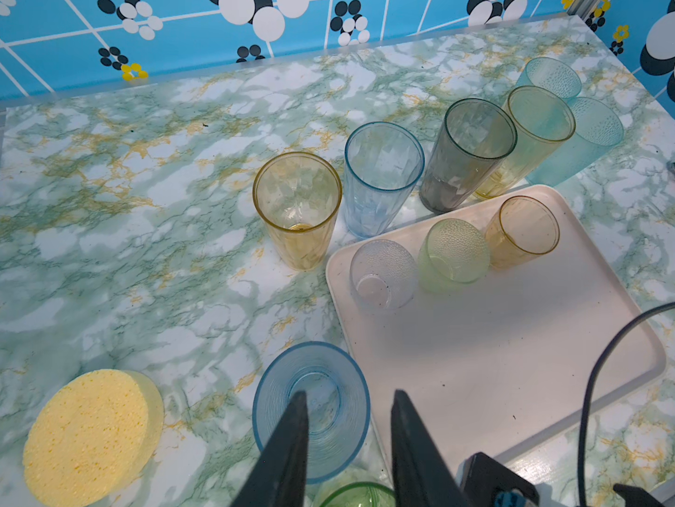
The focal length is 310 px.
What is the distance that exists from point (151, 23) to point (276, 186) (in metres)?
0.373

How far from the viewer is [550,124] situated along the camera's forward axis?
373 millimetres

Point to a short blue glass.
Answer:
[316, 369]

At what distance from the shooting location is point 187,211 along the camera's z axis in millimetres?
432

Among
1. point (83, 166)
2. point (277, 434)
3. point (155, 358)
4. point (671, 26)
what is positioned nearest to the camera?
point (277, 434)

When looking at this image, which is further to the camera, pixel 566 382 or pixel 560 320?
pixel 560 320

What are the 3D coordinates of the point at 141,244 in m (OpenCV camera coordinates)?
(-0.250, -0.013, 0.412)

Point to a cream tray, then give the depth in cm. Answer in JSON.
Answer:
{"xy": [512, 353], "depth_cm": 39.0}

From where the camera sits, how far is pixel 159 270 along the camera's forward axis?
40.2cm

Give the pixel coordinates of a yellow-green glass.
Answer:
(454, 256)

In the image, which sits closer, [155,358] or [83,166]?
[155,358]

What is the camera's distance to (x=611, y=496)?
347mm

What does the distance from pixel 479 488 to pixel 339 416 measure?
0.207m

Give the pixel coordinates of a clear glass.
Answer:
(383, 274)

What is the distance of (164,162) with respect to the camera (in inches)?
17.92

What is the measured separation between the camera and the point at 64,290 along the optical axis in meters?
0.387

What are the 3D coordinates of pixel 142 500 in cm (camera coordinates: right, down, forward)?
(-18.5, 21.8, 32.6)

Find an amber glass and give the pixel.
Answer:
[521, 233]

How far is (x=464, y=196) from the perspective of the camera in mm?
402

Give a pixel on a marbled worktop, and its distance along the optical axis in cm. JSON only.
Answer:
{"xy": [122, 256], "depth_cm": 40.5}

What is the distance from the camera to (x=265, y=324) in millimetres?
388

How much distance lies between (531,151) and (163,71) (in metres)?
0.589

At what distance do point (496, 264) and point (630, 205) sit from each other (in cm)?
27.9
